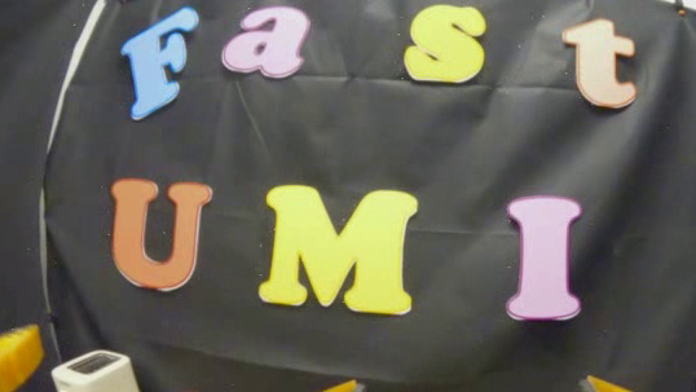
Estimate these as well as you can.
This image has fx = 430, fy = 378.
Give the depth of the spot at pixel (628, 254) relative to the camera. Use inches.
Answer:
31.1 inches
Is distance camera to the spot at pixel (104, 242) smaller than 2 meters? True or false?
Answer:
true
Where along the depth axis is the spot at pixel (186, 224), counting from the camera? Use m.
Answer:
1.012 meters
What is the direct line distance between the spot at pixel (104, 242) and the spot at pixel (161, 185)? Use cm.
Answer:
28.0 centimeters
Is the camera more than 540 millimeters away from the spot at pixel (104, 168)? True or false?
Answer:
true
